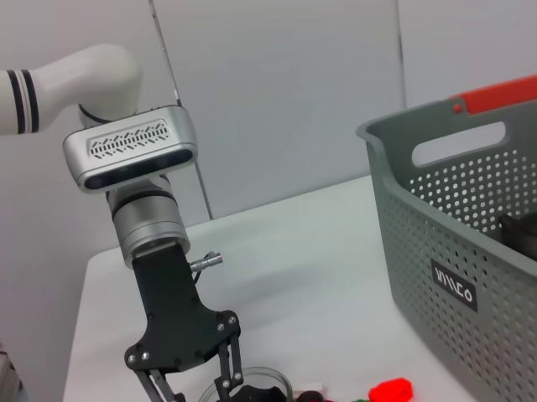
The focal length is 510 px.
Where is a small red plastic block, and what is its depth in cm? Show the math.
Location: (394, 389)
Edge pixels: (371, 389), (411, 389)
Span in pixels = 411 - 371 = 40 px
True span ≈ 3.3 cm
Depth = focal length * true span / span in pixels = 510 * 3.3 / 40 = 42.1 cm
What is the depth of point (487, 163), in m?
0.56
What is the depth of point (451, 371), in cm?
43.6
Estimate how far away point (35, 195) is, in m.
0.83
